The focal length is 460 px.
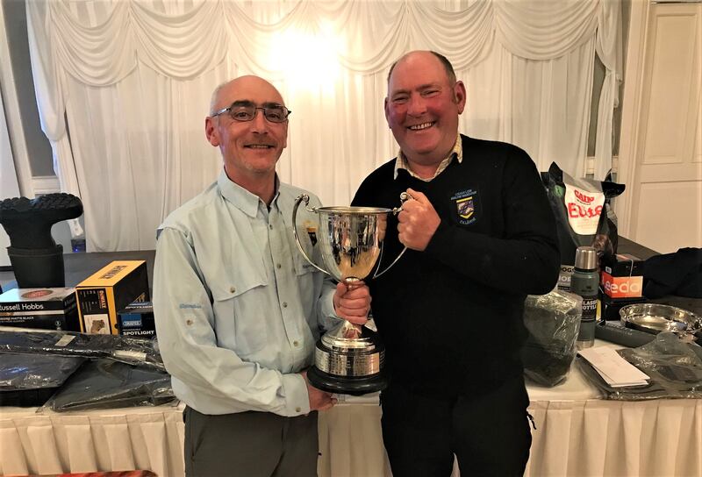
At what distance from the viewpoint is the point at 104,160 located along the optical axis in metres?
4.36

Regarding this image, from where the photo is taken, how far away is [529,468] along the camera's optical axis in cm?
140

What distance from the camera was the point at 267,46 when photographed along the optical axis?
4180 millimetres

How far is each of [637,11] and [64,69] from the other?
5148 millimetres

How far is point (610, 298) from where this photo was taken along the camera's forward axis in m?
1.68

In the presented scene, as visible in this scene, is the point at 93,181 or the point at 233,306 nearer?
the point at 233,306

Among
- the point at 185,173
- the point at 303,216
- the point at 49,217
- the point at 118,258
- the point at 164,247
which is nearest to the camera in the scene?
the point at 164,247

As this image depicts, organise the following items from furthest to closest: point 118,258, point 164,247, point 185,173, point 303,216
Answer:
point 185,173, point 118,258, point 303,216, point 164,247

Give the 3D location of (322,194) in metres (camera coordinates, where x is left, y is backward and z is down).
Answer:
(0.28, -4.59, -0.44)

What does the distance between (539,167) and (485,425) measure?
13.3 feet

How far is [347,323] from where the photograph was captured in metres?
1.07

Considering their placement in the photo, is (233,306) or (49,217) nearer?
(233,306)

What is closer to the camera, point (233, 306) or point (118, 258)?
point (233, 306)

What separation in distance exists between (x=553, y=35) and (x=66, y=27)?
4.35 metres

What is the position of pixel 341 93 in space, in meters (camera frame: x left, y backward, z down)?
(0.09, -4.36, -1.37)

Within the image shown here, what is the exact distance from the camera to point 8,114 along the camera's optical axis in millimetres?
4090

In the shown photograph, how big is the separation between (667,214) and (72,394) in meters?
5.11

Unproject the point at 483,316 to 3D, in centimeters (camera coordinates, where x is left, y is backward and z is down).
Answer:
(-31, -109, 18)

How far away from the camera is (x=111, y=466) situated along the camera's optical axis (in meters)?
1.34

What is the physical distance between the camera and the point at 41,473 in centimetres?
133

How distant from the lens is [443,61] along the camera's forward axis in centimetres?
114

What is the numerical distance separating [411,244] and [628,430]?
0.90 m

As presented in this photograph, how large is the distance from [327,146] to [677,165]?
3.36 metres
